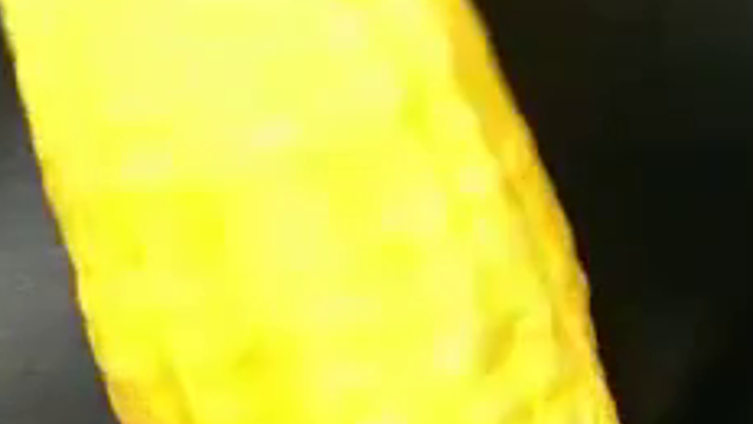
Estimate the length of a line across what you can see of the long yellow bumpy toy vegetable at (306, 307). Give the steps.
True size ≈ 3.6 cm
Edge pixels: (100, 367), (570, 232)
Size in the image = √((570 − 100)² + (367 − 232)²) = 489 px
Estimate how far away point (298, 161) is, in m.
0.066
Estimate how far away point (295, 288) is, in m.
0.069
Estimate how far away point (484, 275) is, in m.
0.071
